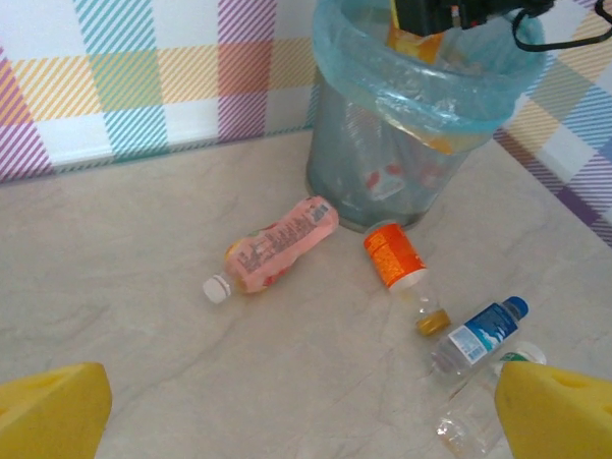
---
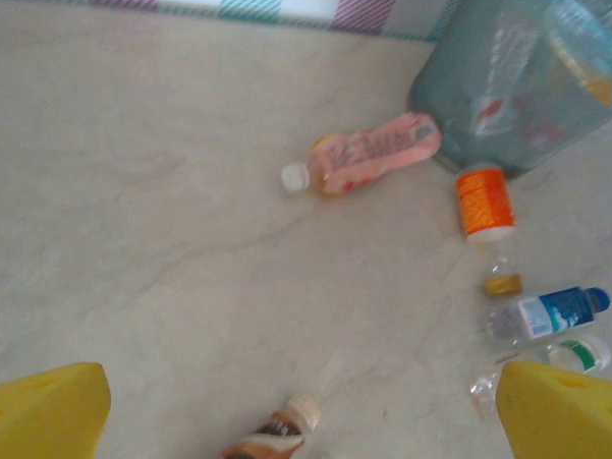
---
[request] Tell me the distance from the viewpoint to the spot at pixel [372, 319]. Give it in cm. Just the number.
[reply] 44.2
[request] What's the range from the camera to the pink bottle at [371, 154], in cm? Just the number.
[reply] 45.7
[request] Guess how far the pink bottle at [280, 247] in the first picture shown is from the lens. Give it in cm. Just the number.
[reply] 49.9
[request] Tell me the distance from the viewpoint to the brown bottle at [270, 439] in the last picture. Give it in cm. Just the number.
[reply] 33.3
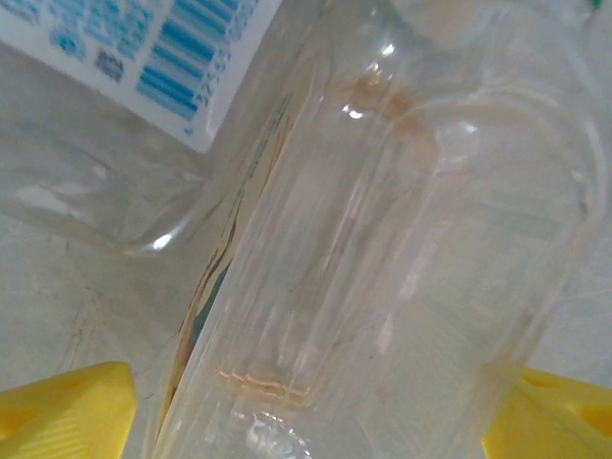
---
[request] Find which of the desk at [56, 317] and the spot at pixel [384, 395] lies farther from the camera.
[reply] spot at pixel [384, 395]
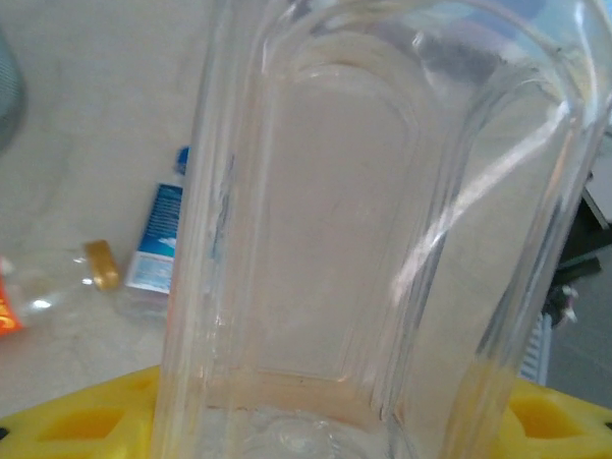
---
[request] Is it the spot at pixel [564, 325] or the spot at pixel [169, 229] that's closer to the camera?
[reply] spot at pixel [169, 229]
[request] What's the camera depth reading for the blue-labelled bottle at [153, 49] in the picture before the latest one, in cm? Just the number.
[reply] 4.8
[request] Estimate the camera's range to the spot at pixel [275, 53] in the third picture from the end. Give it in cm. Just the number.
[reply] 57.0
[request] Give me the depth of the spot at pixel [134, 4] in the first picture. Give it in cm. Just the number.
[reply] 49.0
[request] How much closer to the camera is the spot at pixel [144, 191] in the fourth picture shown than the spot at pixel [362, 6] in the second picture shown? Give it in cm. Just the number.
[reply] 22.9
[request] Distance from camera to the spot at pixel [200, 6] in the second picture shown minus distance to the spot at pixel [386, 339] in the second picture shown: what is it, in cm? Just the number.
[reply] 13.7
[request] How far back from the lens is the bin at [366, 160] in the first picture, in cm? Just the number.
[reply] 50.1
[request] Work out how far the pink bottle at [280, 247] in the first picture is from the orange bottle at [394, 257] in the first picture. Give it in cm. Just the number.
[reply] 15.1
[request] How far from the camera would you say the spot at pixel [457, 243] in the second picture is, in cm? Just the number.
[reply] 51.2
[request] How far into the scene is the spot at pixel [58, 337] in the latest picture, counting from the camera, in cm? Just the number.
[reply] 31.8
